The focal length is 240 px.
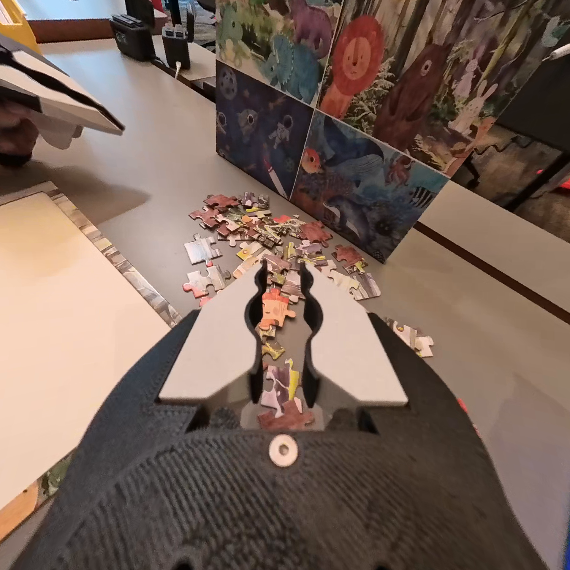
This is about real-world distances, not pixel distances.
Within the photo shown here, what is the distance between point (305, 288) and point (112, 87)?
23.09 inches

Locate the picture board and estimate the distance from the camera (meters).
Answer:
(339, 139), 0.250 meters

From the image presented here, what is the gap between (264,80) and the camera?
266 millimetres

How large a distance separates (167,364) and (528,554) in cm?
8.6

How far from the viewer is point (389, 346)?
79 mm

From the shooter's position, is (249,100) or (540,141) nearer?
(540,141)

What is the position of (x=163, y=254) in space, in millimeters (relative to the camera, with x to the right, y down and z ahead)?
(-130, -32, 256)

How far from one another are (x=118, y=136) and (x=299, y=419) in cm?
45.6

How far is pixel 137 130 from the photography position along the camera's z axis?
14.84 inches

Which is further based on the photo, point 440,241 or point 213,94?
point 213,94

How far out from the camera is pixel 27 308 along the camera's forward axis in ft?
0.674

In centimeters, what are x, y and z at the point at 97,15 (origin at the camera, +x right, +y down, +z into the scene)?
(-44.3, -63.6, 56.5)

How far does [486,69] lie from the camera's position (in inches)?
6.54

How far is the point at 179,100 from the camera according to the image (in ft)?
1.473

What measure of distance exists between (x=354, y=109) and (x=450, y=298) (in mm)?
227

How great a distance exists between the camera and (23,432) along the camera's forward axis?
0.527 ft

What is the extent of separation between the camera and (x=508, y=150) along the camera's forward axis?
2281 millimetres

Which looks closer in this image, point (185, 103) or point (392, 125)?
point (392, 125)

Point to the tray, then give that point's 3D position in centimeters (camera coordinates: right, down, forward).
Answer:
[61, 293], at (-20.2, 0.7, 21.7)
